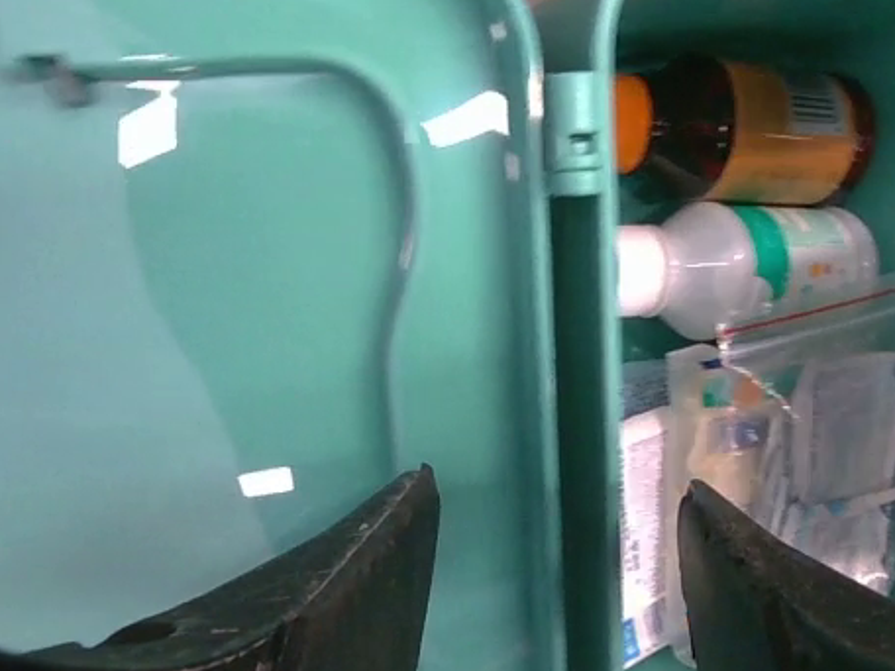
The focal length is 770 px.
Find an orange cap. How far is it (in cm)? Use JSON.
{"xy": [636, 114], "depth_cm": 22.0}
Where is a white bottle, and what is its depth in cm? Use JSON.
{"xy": [719, 263], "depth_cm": 23.2}
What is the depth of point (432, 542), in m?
0.148
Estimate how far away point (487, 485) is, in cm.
15.6
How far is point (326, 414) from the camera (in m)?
0.153
